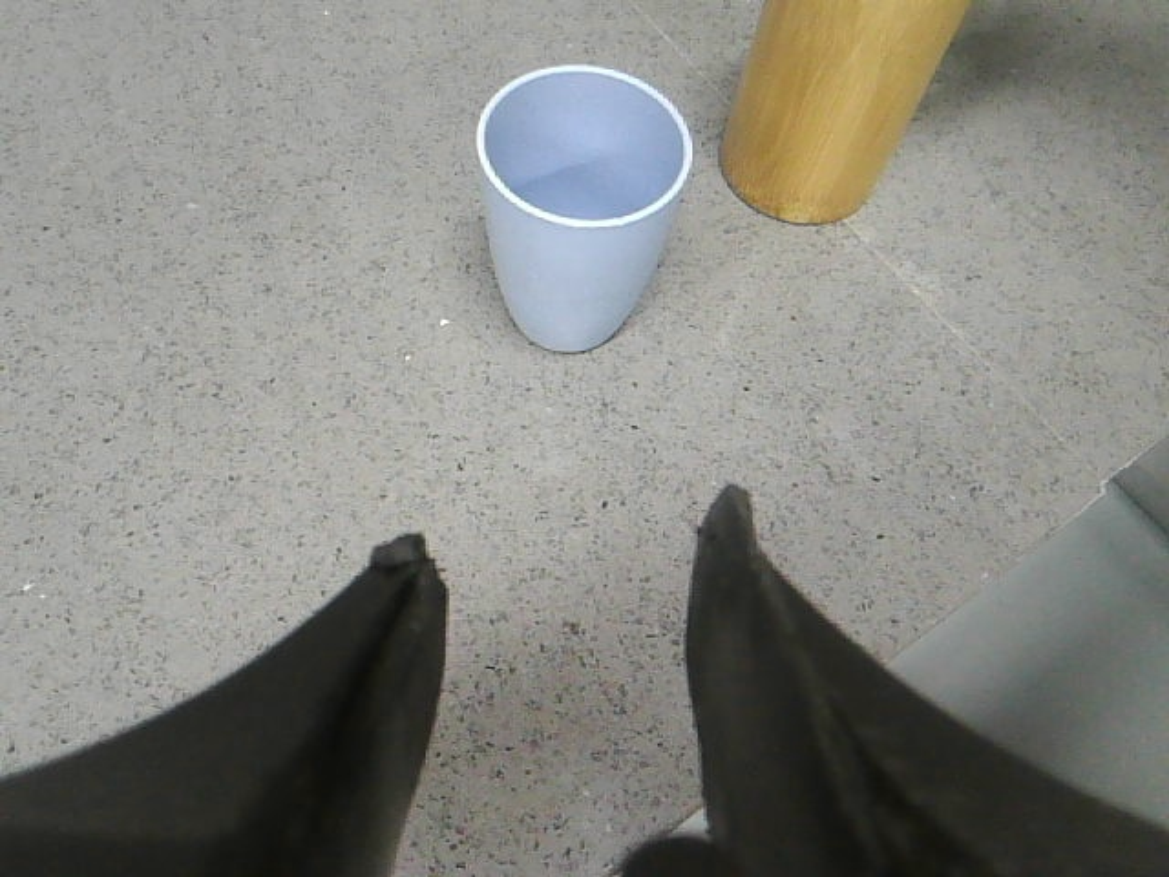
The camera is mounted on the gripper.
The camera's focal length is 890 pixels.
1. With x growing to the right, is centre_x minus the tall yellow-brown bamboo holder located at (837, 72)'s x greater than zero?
no
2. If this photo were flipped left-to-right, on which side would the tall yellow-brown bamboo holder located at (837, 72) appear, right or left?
left
